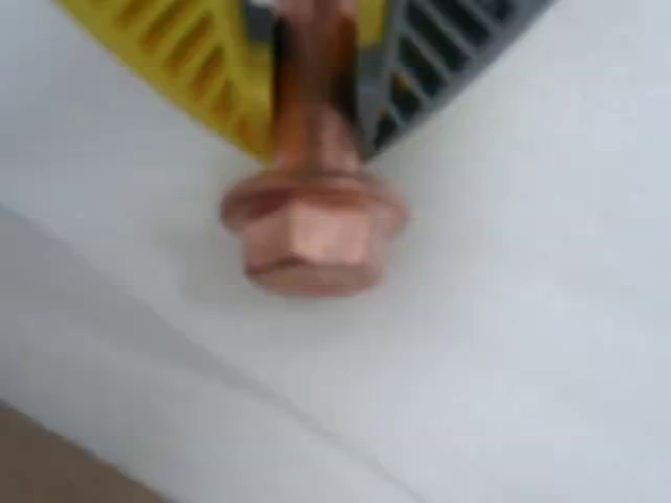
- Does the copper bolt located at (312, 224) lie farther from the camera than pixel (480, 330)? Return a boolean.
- false
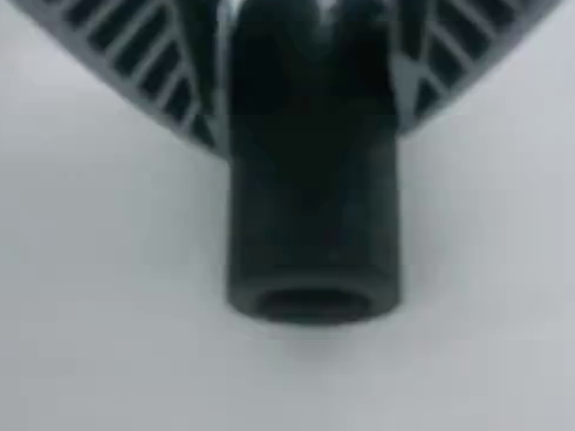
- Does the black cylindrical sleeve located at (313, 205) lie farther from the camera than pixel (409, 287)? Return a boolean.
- false
